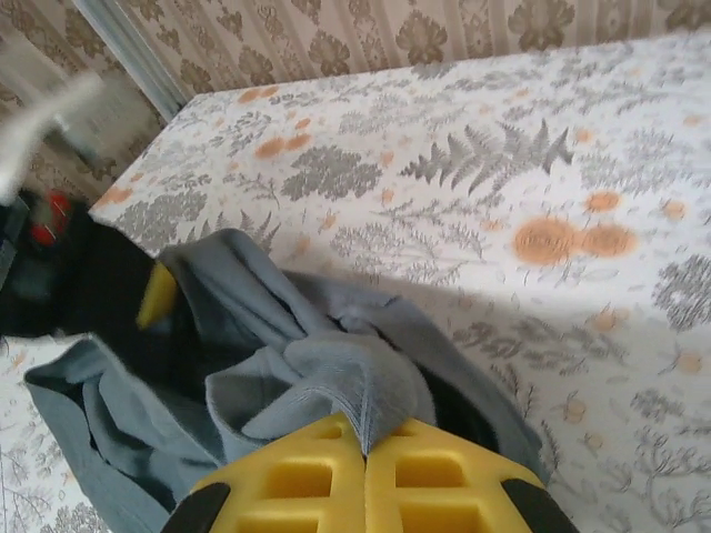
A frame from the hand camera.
Tell me which of point (394, 425) and point (98, 180) is more distant from the lens.
point (98, 180)
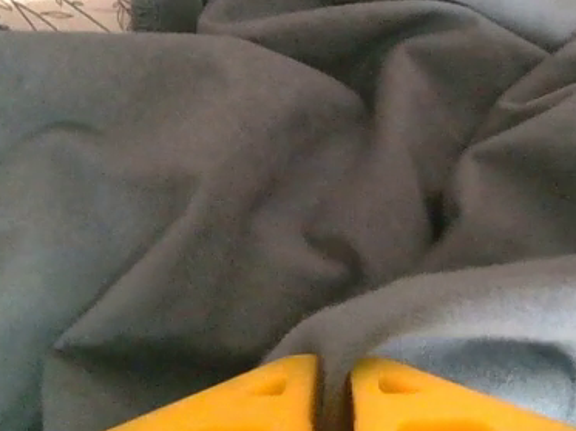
Tell me which of point (244, 61) and point (531, 31) is more distant from the lens.
point (531, 31)
